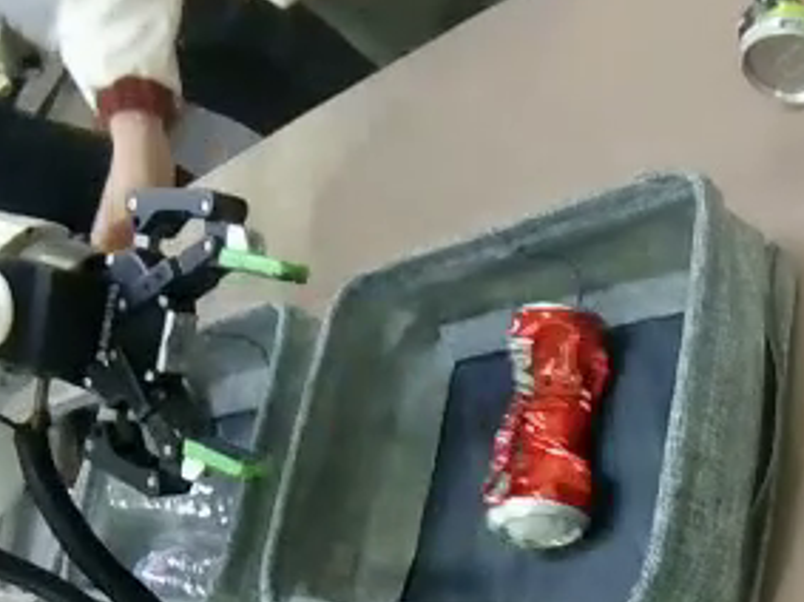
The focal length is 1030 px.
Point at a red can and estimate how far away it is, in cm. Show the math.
Pixel: (544, 424)
Edges: (530, 546), (567, 304)
Size in pixels = √((567 - 530)² + (546 - 304)²) = 245 px
Actual size ≈ 12.6 cm
Distance = focal length · actual size / size in pixels = 1030 · 12.6 / 245 = 53.0 cm
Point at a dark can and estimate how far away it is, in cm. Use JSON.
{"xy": [799, 1], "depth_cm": 50.0}
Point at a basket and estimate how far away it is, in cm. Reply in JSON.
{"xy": [734, 418], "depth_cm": 42.0}
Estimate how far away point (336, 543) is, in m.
0.642
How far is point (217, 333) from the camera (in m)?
0.798
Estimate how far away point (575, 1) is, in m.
0.737
